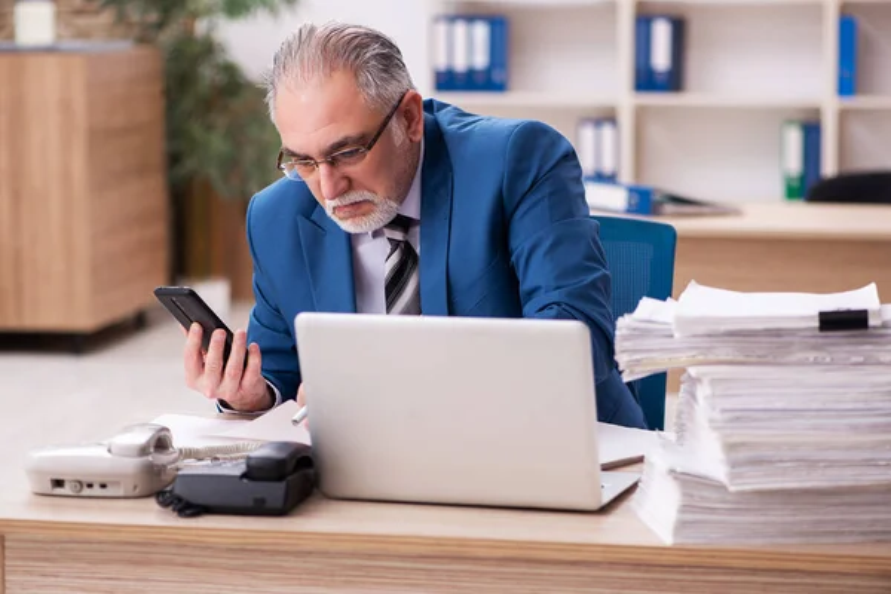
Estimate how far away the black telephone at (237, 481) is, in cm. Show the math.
Edges: (157, 492), (314, 488)
Actual span parallel to the image plane ≈ 19.0 cm
Span in pixels = √((314 − 157)² + (492 − 488)²) = 157 px
Focal length ≈ 2230 px
Distance = focal length × actual span ÷ span in pixels = 2230 × 19.0 ÷ 157 = 269.9 cm
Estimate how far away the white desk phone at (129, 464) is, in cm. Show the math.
Edges: (39, 494), (247, 441)
Actual span parallel to the image plane ≈ 26.8 cm
Span in pixels = √((247 − 39)² + (494 − 441)²) = 215 px
Distance = focal length × actual span ÷ span in pixels = 2230 × 26.8 ÷ 215 = 278.0 cm
